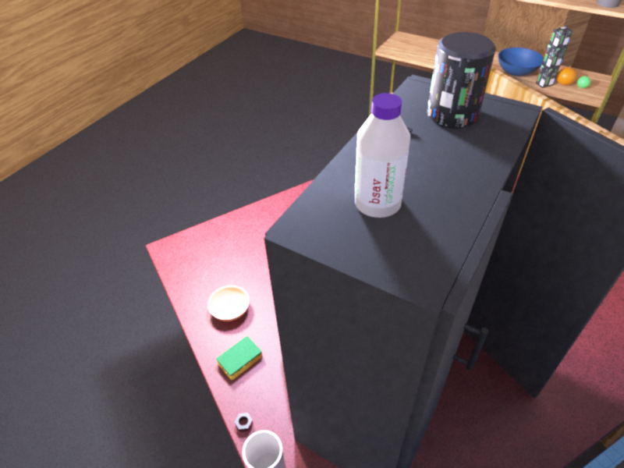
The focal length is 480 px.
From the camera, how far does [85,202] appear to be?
8.646 feet

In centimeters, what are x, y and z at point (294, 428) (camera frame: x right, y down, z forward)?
(-3.4, 37.8, 93.1)

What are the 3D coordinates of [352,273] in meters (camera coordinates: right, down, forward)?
(0.042, 0.042, 0.505)

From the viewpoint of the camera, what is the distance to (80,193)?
268.7cm

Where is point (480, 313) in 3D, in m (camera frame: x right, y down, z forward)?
(0.372, 0.174, 1.053)

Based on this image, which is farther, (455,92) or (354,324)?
(455,92)

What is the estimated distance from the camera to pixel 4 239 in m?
2.454

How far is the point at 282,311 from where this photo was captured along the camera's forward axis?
0.638 metres

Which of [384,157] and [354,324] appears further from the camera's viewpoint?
[354,324]

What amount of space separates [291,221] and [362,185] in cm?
9.3

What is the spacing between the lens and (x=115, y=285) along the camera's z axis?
2225mm

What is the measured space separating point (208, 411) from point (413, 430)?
129.2 centimetres

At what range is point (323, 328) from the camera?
1.997ft

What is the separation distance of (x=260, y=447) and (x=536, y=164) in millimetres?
714

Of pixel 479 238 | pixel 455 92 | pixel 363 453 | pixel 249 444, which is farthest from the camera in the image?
pixel 249 444

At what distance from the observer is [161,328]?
2.051m

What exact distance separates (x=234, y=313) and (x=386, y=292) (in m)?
0.770

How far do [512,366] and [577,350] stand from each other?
0.187m

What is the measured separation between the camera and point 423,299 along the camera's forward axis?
0.479 metres

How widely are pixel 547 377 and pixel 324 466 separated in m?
0.478

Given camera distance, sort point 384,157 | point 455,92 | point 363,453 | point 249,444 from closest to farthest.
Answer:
point 384,157 < point 455,92 < point 363,453 < point 249,444

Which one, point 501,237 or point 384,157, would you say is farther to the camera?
point 501,237

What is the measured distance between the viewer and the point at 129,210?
8.448ft
